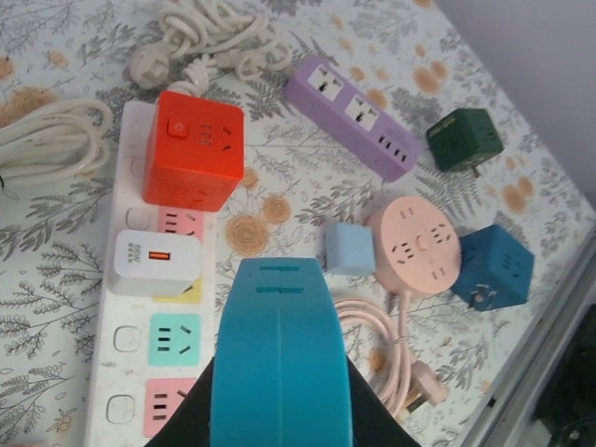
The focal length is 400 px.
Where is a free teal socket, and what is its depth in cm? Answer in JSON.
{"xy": [174, 345], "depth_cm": 27.2}
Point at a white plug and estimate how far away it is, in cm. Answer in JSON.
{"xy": [155, 256], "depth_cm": 23.8}
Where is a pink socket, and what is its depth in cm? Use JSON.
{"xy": [415, 239], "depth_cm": 39.5}
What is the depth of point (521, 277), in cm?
39.4
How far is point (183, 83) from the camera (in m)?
0.344
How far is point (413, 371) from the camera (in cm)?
35.0
